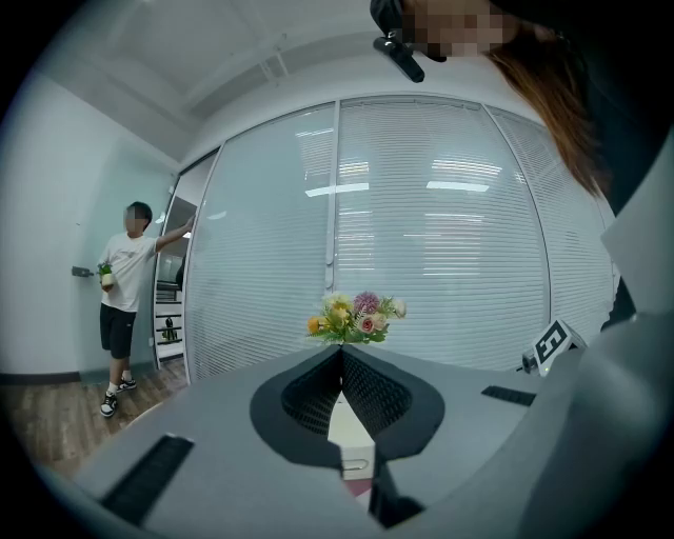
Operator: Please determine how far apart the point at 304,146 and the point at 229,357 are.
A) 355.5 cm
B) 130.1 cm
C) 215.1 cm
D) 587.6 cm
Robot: B) 130.1 cm
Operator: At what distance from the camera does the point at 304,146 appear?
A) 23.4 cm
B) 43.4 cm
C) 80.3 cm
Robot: C) 80.3 cm
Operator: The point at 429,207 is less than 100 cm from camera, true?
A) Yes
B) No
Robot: A) Yes
